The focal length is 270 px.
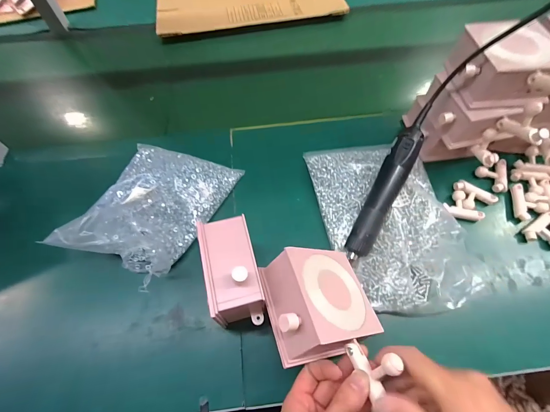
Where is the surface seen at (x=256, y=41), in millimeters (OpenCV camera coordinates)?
(-56, -485, 806)

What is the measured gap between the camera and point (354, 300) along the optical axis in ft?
1.012

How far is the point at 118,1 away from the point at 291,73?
544 mm

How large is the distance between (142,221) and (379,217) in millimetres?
336

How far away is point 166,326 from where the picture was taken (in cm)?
36.1

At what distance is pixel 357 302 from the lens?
0.309 meters

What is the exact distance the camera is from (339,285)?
310 mm

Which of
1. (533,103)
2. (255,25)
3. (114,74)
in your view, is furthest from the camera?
(255,25)

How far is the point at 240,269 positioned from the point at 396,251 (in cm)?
23.2

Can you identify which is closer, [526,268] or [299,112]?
[526,268]

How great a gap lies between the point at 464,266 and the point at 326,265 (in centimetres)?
20.3

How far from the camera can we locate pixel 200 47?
2.466 feet

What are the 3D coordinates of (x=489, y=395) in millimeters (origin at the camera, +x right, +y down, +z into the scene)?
(163, 144, 208)

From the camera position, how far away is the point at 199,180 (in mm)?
420

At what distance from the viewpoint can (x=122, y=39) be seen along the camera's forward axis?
0.684 metres

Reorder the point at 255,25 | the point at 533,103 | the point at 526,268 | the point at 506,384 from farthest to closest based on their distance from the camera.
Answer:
the point at 506,384 > the point at 255,25 > the point at 526,268 > the point at 533,103

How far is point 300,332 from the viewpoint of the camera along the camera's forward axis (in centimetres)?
26.3

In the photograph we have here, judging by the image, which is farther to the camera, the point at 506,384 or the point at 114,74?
the point at 506,384

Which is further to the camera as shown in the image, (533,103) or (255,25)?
(255,25)

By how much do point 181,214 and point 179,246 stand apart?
47mm

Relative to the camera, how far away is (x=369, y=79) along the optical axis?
2.007 feet

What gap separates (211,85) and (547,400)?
1.237 m

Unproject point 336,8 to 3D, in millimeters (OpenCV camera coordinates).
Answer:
(160, -514, 710)
